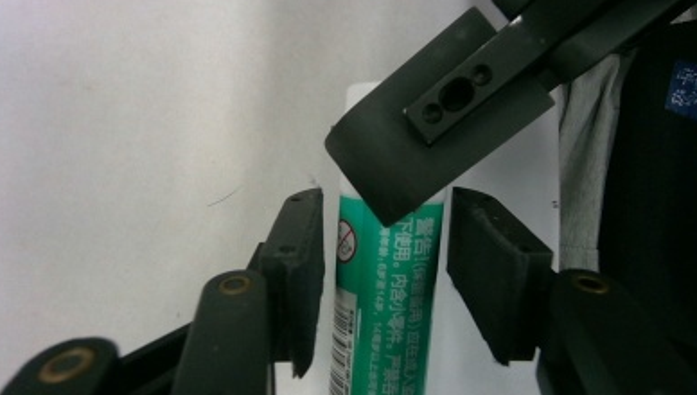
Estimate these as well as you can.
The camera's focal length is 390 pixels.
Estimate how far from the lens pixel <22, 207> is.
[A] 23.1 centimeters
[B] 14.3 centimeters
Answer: B
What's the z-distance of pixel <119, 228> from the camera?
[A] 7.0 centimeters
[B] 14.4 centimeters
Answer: B
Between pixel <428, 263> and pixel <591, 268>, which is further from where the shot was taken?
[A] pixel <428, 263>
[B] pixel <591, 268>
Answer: B
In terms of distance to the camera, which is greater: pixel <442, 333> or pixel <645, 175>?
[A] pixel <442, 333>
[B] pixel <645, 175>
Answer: B
